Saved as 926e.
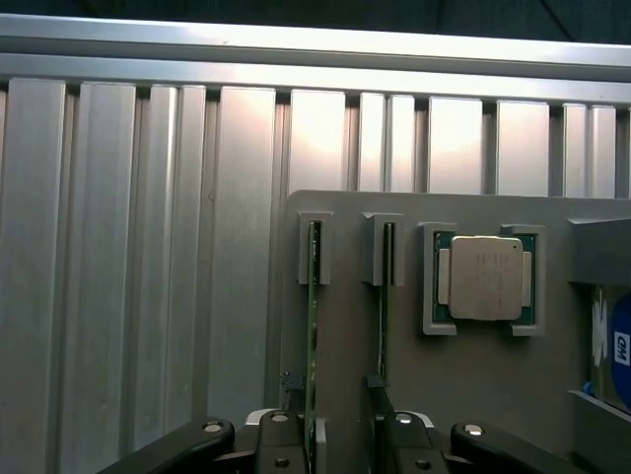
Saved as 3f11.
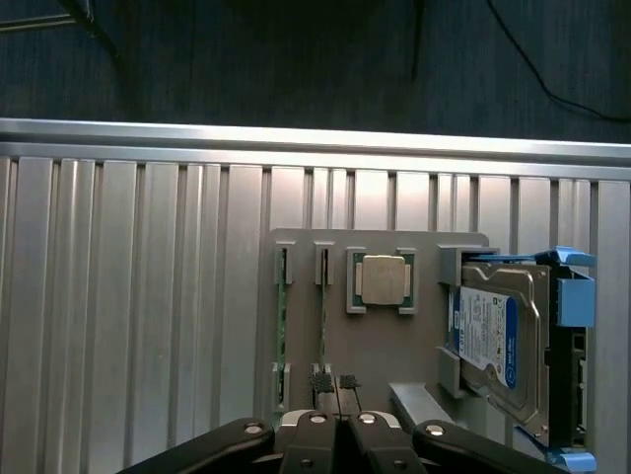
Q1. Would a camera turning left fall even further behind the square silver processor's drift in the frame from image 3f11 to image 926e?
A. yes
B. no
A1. A. yes

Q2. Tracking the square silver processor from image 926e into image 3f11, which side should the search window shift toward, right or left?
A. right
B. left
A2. B. left

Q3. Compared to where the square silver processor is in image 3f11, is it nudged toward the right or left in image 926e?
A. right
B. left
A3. A. right

